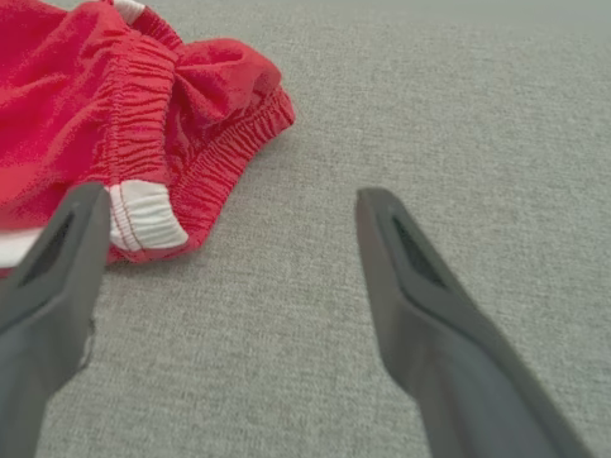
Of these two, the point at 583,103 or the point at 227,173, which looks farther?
the point at 583,103

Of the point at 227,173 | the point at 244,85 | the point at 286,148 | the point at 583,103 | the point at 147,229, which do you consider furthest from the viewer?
the point at 583,103

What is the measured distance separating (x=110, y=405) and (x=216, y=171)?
86mm

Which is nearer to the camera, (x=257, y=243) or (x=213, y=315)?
(x=213, y=315)

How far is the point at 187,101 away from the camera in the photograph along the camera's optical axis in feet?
0.633

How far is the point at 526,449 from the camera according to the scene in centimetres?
7.0

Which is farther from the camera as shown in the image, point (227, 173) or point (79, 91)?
point (227, 173)

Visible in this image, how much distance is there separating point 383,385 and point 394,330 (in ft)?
0.320

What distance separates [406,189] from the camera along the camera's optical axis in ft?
0.777

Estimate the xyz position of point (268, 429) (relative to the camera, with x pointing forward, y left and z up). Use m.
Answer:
(0.168, 0.010, -0.051)

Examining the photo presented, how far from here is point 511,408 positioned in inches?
2.87

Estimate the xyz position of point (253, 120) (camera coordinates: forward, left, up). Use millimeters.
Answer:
(221, 18, 39)

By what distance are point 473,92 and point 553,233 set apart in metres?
0.089

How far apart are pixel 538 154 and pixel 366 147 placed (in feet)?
0.225

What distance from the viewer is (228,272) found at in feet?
0.654

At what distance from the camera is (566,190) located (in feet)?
0.811

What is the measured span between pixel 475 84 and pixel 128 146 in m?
0.185

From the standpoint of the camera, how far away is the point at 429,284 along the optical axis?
8.8 centimetres

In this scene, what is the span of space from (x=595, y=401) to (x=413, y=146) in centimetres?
11.0

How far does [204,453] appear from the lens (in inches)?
6.39

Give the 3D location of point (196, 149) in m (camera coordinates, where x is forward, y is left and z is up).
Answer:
(0.211, 0.037, 0.027)

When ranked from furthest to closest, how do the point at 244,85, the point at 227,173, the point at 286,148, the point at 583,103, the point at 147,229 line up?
the point at 583,103 → the point at 286,148 → the point at 227,173 → the point at 244,85 → the point at 147,229

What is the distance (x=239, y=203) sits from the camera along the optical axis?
22.0 cm
